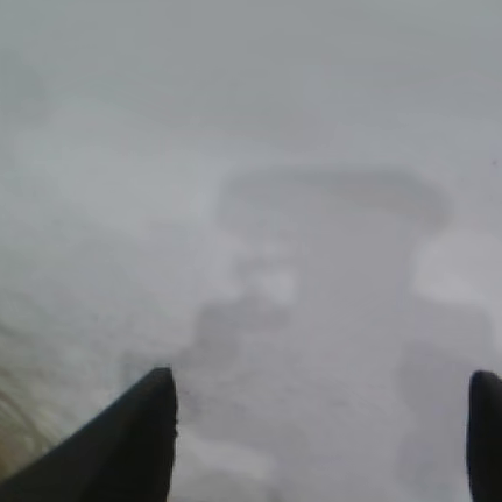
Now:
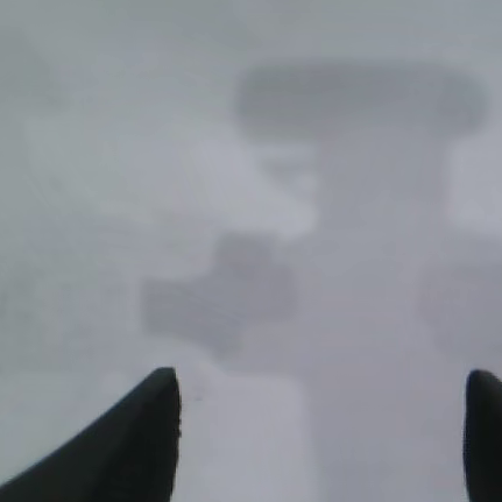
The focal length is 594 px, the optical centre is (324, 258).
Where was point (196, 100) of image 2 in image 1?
[457, 236]
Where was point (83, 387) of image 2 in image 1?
[276, 491]
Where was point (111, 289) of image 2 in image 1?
[331, 397]
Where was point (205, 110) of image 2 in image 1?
[464, 246]
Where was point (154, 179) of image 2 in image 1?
[399, 300]
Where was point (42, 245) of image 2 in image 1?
[273, 339]
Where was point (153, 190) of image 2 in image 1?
[396, 310]
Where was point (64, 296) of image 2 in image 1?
[282, 394]
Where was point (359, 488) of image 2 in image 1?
out of view
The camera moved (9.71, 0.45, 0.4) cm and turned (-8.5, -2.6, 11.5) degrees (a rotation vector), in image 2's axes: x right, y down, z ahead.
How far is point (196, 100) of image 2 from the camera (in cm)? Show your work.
In image 1: (457, 236)
Lens distortion: small
With the camera's turn undone = (457, 236) rotated by (8.5, 2.6, -11.5) degrees = (472, 117)
Parallax in x = 472 − 196 = 276 px
Pixels from centre = 472 − 324 = 148 px
Depth = (focal length × move right − pixels from centre × move ahead) / parallax = (594 × 9.71 − 148 × 0.4) / 276 = (5767.74 − 59.2) / 276 = 5708.54 / 276 = 20.7 cm
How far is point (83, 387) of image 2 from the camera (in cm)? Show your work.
In image 1: (276, 491)
Lens distortion: small
With the camera's turn undone = (276, 491) rotated by (8.5, 2.6, -11.5) degrees = (341, 397)
Parallax in x = 341 − 83 = 258 px
Pixels from centre = 341 − 324 = 17 px
Depth = (focal length × move right − pixels from centre × move ahead) / parallax = (594 × 9.71 − 17 × 0.4) / 258 = (5767.74 − 6.8) / 258 = 5760.94 / 258 = 22.3 cm
